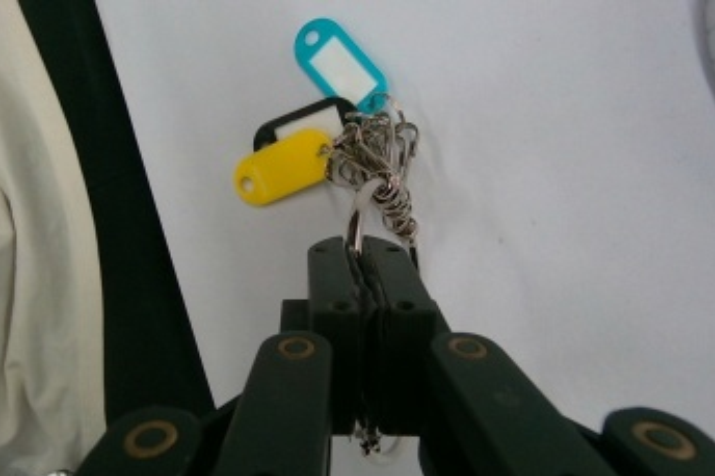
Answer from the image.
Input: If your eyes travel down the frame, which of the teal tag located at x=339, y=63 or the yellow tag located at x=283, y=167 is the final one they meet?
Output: The yellow tag.
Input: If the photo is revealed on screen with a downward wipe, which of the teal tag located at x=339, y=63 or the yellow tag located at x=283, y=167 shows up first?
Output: The teal tag.
